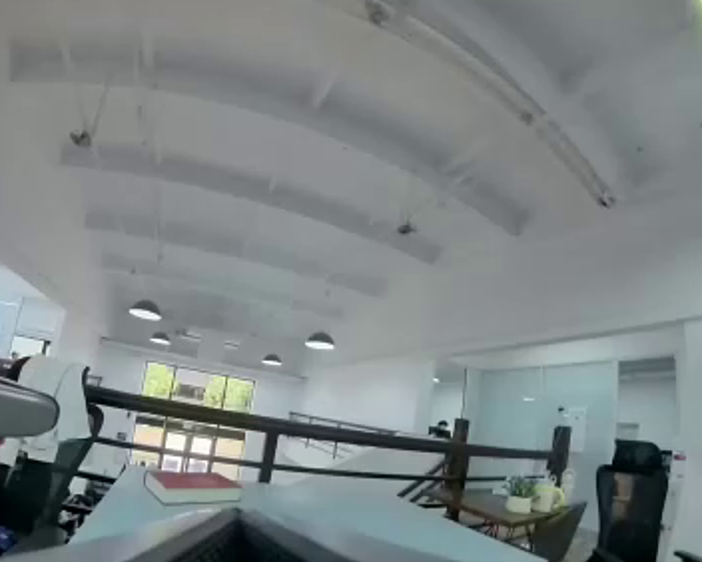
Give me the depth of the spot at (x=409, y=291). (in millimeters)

6259mm from the camera.

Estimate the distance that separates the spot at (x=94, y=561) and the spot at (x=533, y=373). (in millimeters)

~6034mm

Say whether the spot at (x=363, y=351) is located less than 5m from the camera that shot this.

no

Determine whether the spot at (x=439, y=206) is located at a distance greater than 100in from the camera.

yes

